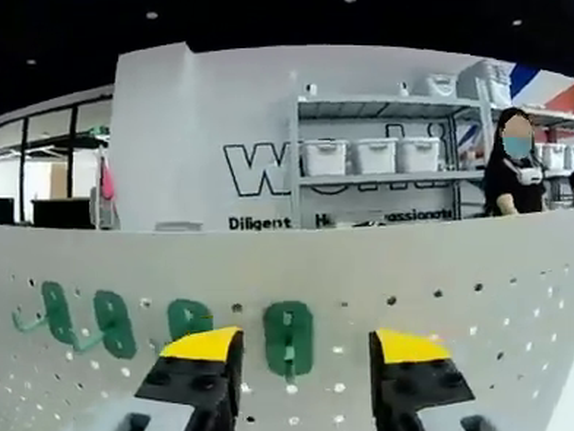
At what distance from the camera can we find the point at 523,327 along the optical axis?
5.70 inches

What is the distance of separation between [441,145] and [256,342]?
2.977 meters

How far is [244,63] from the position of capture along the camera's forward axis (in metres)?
2.563

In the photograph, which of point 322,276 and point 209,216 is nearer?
point 322,276

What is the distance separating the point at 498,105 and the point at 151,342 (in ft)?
8.915

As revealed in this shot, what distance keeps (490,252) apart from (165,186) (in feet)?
8.737

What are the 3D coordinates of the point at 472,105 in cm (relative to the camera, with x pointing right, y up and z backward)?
(145.0, 83.2, -199.4)

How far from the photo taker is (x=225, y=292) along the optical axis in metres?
0.150

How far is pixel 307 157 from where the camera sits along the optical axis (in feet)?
6.627

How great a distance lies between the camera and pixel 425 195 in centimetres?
255.2

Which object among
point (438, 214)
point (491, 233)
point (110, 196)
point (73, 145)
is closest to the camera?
point (491, 233)

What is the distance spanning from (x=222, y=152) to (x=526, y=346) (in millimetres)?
2649

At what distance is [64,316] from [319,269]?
0.167m

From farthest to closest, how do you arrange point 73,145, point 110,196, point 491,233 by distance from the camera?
point 73,145, point 110,196, point 491,233

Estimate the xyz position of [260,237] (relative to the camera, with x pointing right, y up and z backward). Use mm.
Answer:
(-12, -10, -147)

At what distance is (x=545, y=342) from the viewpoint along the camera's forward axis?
0.476 feet

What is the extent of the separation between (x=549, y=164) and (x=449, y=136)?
3.555ft

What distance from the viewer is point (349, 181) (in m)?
2.066

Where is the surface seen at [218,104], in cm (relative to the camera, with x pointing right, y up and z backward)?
(-62.1, 97.8, -258.6)

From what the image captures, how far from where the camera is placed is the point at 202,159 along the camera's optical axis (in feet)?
8.567

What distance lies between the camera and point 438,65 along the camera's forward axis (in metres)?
2.506

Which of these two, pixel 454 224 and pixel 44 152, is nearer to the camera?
pixel 454 224

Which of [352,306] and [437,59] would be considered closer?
[352,306]
